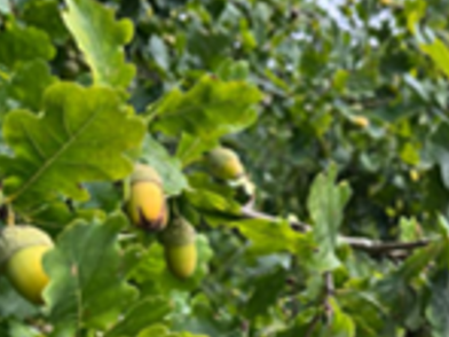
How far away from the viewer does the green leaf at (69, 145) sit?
31.5 cm from the camera.

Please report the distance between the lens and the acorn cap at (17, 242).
Roughly 31.3 cm from the viewpoint.

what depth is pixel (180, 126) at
Its depth is about 36.8 cm.

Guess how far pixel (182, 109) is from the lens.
Depth: 36.5 cm.

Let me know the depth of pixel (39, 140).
Close to 31.5 cm.

